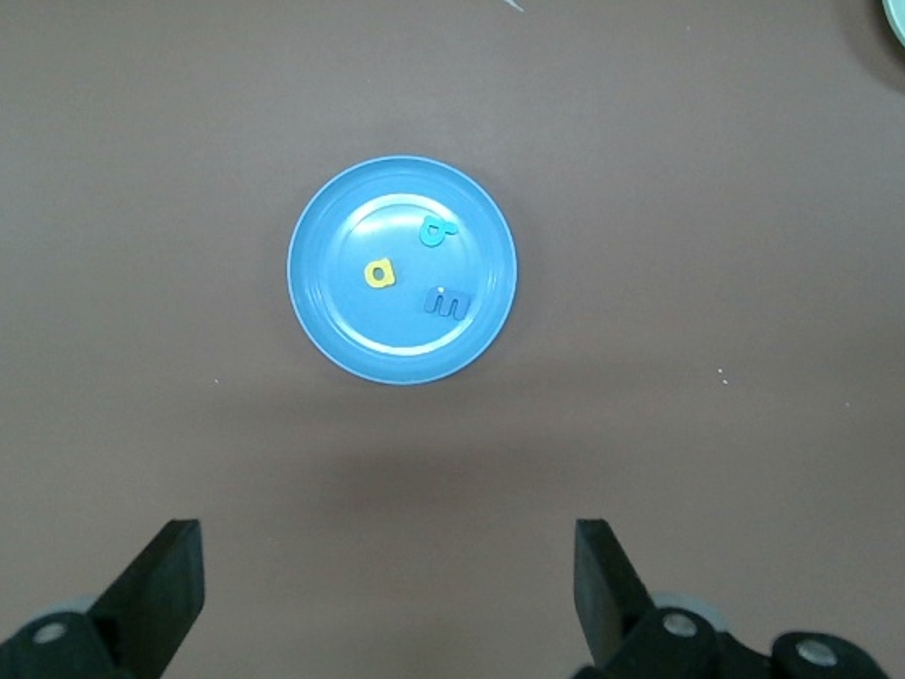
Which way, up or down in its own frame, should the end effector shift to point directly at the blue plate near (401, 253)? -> up
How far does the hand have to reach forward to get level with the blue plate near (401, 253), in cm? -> ~40 centimetres
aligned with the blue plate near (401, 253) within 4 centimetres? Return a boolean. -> false
